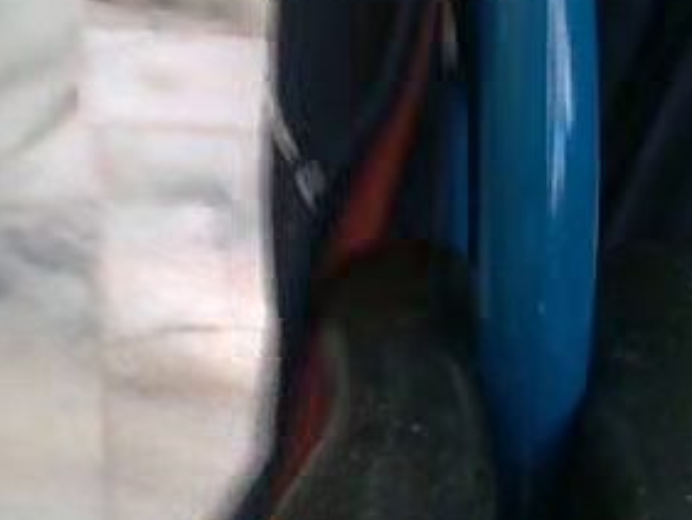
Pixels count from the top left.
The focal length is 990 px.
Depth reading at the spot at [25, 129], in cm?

100.6 centimeters.

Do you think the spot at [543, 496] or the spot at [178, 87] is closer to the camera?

The spot at [543, 496].

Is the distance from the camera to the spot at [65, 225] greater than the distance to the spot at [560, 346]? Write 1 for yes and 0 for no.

1

